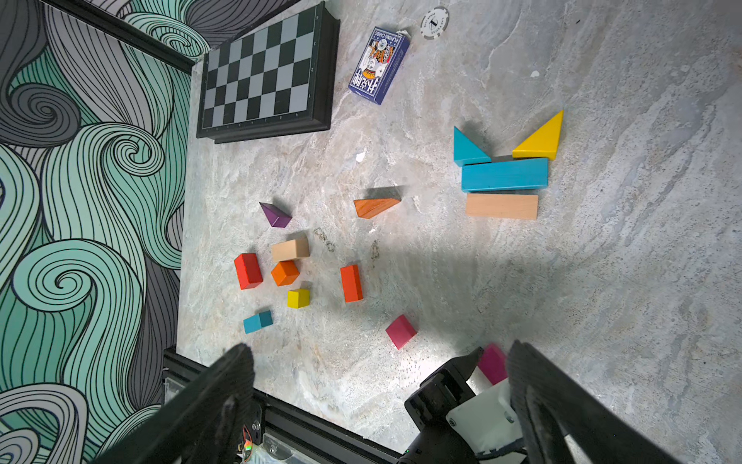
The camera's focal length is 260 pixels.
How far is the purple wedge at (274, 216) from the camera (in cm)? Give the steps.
Real span ≈ 5.3 cm
Opposite edges: (261, 208), (287, 225)
Span in pixels = √((287 − 261)² + (225 − 208)²) = 31 px
Distance = focal length × real span ÷ span in pixels = 260 × 5.3 ÷ 31 = 44.5 cm
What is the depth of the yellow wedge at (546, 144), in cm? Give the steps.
Real span ≈ 3.1 cm
Opposite edges: (536, 131), (555, 154)
Span in pixels = √((555 − 536)² + (154 − 131)²) = 30 px
Distance = focal length × real span ÷ span in pixels = 260 × 3.1 ÷ 30 = 26.9 cm
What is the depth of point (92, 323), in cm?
60.7
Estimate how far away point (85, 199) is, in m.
0.59
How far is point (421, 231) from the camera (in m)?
0.35
